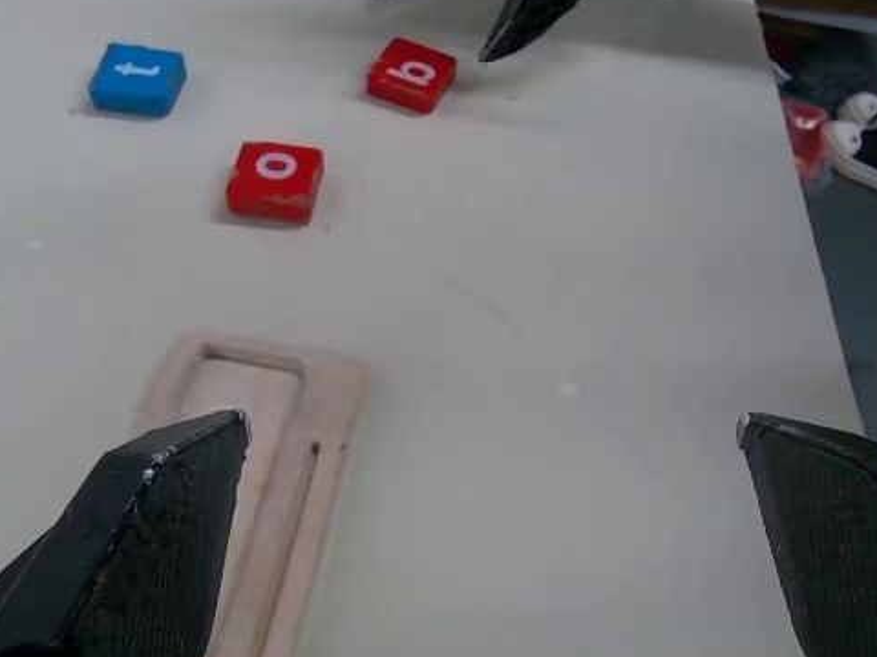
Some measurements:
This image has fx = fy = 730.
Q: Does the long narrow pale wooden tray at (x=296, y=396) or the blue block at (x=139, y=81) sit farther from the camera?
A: blue block
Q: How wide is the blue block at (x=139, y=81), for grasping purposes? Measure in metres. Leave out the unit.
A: 0.031
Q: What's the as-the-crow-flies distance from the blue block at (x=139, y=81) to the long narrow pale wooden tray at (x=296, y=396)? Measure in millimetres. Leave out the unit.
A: 148
